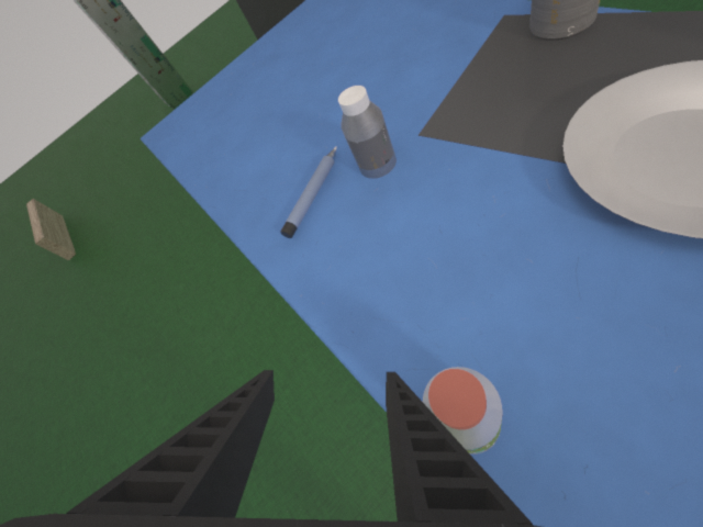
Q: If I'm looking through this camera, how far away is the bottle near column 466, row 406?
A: 0.184 m
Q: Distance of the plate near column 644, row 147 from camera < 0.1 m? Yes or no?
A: no
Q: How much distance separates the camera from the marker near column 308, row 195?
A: 0.430 m
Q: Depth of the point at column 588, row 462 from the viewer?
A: 0.231 m
